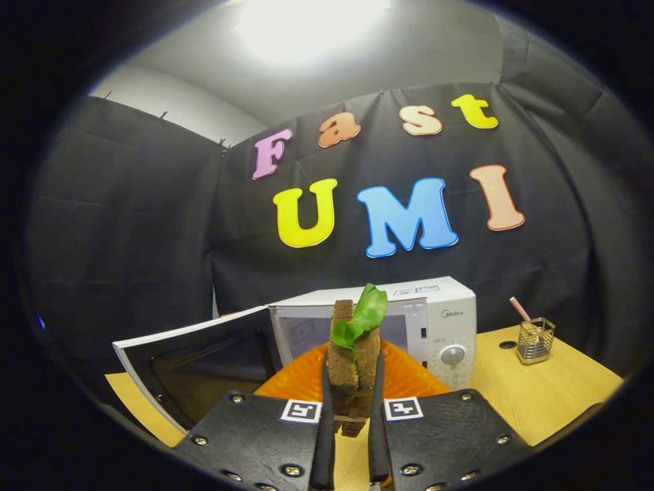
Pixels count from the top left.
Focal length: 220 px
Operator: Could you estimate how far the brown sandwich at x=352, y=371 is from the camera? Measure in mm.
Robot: 96mm
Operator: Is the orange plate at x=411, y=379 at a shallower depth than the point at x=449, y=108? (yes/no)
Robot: yes
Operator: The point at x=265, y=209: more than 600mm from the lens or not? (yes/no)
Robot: yes
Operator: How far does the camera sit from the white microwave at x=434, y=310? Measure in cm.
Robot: 27.5cm
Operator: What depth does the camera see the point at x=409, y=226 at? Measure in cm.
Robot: 72.3cm
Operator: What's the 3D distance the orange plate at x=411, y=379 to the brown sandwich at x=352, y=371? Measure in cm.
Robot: 3.1cm
